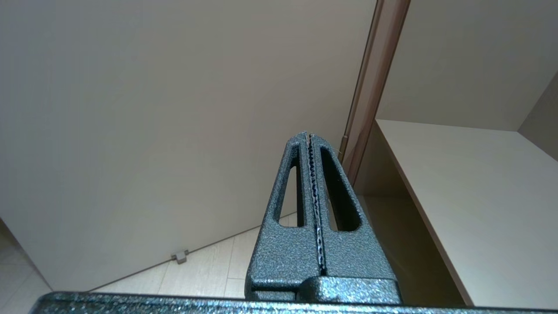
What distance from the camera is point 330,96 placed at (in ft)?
2.718

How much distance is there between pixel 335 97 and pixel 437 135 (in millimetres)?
315

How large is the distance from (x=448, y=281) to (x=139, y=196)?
0.899 m

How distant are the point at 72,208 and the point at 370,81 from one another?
2.730 feet

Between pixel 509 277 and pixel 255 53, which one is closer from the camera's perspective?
pixel 509 277

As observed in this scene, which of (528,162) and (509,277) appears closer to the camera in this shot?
(509,277)

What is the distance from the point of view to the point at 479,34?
2.314ft

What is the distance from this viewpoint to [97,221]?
27.02 inches

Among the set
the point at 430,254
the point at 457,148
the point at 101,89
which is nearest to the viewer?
the point at 101,89

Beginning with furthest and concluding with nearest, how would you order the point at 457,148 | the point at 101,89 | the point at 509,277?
the point at 457,148, the point at 101,89, the point at 509,277

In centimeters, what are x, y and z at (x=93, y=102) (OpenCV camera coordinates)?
(-36.6, -10.9, 54.3)

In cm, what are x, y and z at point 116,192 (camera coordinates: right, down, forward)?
(-39.4, 8.0, 66.9)

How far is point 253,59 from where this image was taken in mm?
652

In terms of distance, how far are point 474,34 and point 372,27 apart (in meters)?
0.251

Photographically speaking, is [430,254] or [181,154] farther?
[430,254]

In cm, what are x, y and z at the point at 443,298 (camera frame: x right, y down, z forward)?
(45.7, 39.2, 78.3)

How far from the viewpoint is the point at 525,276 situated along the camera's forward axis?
0.462 meters

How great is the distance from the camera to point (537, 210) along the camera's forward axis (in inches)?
23.03

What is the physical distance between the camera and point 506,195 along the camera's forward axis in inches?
24.34

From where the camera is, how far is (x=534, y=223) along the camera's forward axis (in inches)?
21.87

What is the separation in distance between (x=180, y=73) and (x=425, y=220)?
58.7 centimetres

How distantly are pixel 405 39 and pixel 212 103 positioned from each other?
525 mm

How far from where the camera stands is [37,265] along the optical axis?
67.4 cm
